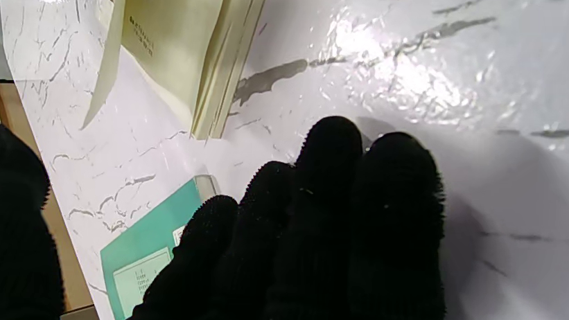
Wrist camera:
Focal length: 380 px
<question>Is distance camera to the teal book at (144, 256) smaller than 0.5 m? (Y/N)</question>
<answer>Y</answer>
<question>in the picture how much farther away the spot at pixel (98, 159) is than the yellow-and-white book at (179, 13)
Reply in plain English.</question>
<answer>It's 0.135 m deeper.</answer>
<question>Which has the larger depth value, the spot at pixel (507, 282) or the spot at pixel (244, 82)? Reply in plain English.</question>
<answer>I think the spot at pixel (244, 82).</answer>
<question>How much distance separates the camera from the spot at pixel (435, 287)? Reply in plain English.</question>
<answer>That's 0.076 m.</answer>
